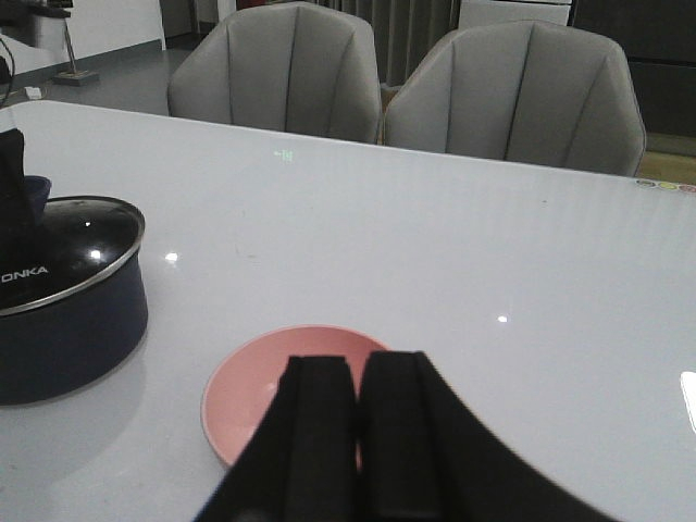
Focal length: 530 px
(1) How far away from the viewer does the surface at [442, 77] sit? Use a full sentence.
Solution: From the viewpoint of this photo, the surface at [442, 77] is 110.4 cm away.
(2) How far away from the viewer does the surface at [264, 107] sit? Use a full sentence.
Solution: From the viewpoint of this photo, the surface at [264, 107] is 125.0 cm away.
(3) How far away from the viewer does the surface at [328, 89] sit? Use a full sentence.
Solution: From the viewpoint of this photo, the surface at [328, 89] is 117.9 cm away.
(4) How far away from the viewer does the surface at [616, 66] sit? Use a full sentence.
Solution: From the viewpoint of this photo, the surface at [616, 66] is 99.7 cm away.
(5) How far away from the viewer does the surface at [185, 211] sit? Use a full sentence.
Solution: From the viewpoint of this photo, the surface at [185, 211] is 68.9 cm away.
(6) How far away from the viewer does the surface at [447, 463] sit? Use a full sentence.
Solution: From the viewpoint of this photo, the surface at [447, 463] is 7.3 cm away.
